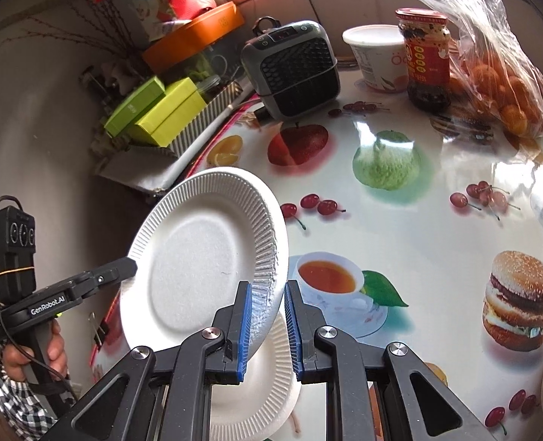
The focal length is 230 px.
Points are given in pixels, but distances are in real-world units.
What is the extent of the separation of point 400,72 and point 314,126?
15.8cm

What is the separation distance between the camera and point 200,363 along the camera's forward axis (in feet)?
0.19

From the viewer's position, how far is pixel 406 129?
229mm

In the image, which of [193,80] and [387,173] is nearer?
[387,173]

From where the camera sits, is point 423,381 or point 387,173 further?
point 387,173

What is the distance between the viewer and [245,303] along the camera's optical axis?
0.10 meters

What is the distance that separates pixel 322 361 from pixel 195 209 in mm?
159

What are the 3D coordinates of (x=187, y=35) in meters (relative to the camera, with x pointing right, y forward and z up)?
(-0.183, 0.372, 0.418)

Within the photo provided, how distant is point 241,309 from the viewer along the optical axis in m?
0.09

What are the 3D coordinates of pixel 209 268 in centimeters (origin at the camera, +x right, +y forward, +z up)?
(-4.5, 15.9, -3.4)

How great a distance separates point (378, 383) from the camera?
0.06 meters

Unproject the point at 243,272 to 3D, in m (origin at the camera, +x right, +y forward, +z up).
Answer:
(-0.018, 0.142, -0.032)

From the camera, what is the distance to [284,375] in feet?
0.48

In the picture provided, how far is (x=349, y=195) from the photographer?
8.52 inches

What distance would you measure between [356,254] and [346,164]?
0.10 meters

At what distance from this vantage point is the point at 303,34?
0.21 metres

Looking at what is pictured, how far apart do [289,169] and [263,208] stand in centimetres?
14.0

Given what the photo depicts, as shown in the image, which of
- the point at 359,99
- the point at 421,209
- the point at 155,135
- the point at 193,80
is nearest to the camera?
the point at 421,209

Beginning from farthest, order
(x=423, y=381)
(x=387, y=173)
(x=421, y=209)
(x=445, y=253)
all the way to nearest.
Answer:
1. (x=387, y=173)
2. (x=421, y=209)
3. (x=445, y=253)
4. (x=423, y=381)

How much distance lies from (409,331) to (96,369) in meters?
0.43

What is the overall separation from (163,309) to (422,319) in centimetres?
20.4

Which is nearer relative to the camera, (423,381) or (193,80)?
(423,381)

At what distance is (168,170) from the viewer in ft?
1.37
